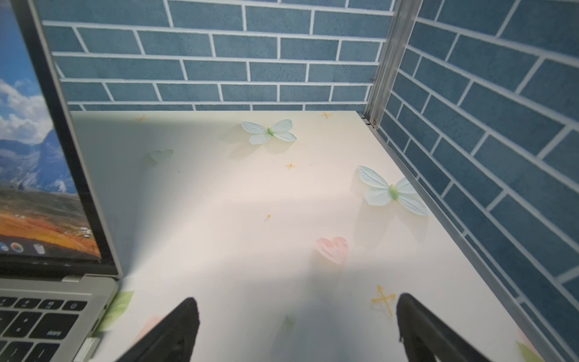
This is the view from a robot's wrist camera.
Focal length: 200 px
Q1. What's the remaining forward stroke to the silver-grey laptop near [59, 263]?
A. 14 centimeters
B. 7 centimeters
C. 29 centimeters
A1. B

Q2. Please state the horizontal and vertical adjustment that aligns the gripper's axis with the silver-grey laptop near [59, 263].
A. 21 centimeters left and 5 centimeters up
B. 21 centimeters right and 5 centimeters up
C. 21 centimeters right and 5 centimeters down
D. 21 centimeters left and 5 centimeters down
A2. D

